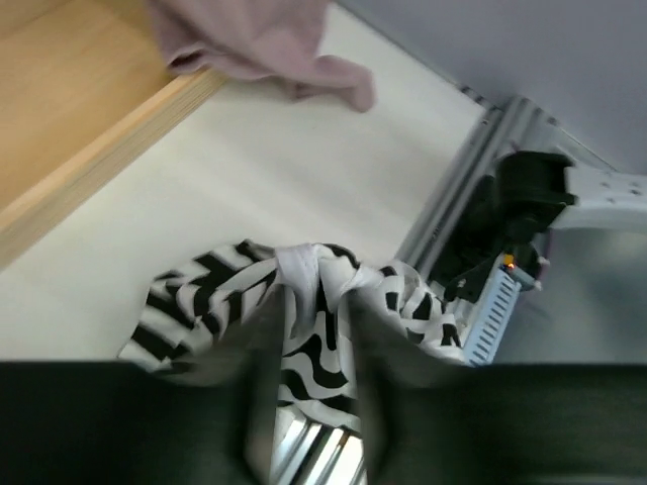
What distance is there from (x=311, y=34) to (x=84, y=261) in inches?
15.54

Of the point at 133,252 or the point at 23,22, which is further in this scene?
the point at 23,22

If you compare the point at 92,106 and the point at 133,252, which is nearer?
the point at 133,252

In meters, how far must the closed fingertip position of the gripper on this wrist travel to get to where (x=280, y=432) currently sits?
0.291

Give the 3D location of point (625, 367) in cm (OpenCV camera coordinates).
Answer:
(2.7, 1.1, 3.5)

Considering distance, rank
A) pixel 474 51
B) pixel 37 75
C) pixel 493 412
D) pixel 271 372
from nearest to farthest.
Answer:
pixel 493 412
pixel 271 372
pixel 37 75
pixel 474 51

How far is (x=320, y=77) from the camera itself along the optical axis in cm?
51.2

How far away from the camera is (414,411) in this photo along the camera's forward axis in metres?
0.048

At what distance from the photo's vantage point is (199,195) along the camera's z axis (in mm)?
458

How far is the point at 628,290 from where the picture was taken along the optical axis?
22.79 inches

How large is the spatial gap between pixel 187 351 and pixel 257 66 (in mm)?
346

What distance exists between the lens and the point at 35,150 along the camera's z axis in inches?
16.73

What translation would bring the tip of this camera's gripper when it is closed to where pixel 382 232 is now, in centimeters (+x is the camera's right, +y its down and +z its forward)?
(7.5, -3.6, 35.4)

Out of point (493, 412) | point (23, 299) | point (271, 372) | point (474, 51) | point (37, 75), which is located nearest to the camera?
point (493, 412)

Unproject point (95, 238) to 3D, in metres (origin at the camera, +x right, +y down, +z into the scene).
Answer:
(-0.241, -0.008, 0.410)

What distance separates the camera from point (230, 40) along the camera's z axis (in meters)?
0.460

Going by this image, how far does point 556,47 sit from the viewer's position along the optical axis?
1.998ft

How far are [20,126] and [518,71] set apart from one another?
0.725 m

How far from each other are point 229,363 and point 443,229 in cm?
48.5

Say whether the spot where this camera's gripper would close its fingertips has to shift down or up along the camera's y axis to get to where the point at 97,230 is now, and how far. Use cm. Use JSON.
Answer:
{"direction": "up", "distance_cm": 3.6}

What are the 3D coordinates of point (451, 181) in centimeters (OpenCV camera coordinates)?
(18.2, -9.3, 56.7)

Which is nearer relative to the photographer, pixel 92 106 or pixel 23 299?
pixel 23 299

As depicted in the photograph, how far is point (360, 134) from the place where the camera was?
0.555 metres

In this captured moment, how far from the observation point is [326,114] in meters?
0.552

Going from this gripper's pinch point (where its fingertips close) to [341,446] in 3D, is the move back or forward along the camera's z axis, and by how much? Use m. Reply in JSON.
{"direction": "forward", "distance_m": 0.247}

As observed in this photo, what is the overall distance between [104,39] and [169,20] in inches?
3.70

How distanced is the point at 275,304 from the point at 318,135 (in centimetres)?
44.6
